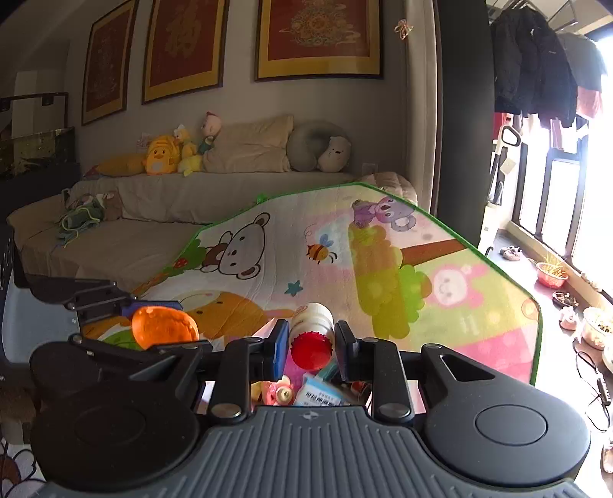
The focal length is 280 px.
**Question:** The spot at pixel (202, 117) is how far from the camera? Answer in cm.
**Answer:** 151.3

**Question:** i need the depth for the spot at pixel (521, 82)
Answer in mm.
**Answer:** 996

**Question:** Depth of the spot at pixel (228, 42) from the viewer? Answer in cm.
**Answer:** 130.4

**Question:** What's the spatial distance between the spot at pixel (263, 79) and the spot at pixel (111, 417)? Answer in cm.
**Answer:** 168.2

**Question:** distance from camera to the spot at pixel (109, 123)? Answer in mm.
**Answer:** 1688

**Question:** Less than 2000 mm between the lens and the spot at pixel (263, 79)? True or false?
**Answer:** true

